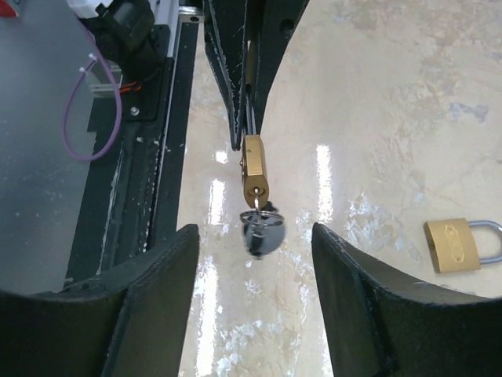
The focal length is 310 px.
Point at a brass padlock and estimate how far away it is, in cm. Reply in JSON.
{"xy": [450, 239], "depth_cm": 39.3}
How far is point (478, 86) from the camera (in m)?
0.476
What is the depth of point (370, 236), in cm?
41.9
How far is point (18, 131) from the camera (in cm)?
51.9
